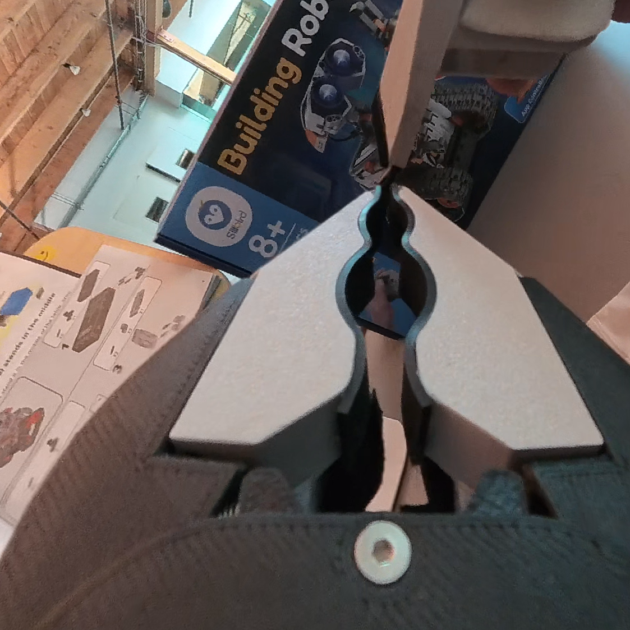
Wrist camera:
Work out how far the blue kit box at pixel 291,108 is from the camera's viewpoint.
31.5 centimetres.
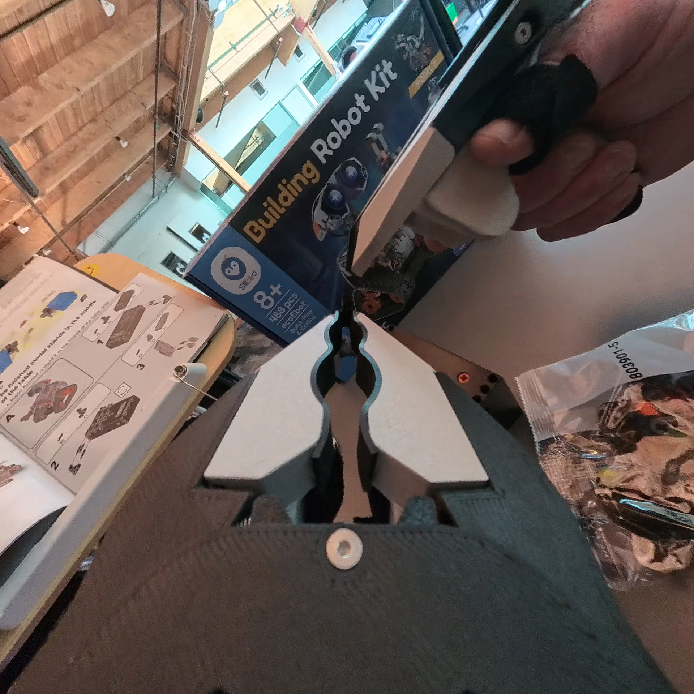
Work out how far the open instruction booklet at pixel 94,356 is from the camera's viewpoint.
27.6 centimetres.
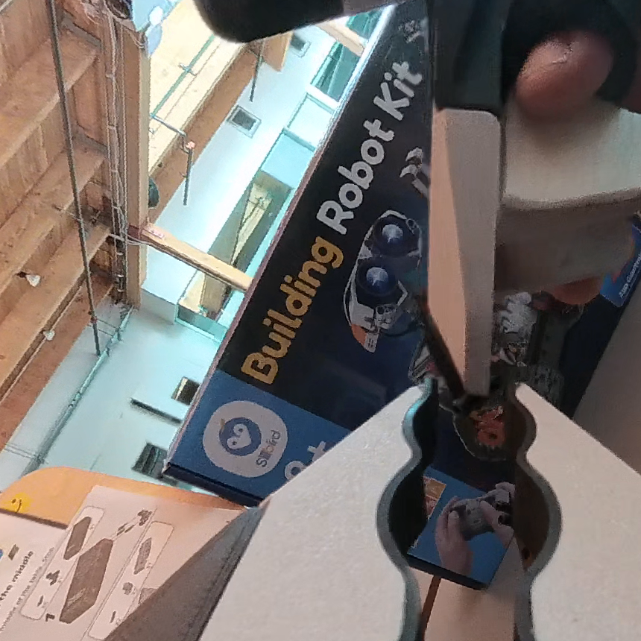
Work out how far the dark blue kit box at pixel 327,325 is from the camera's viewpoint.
36.9 centimetres.
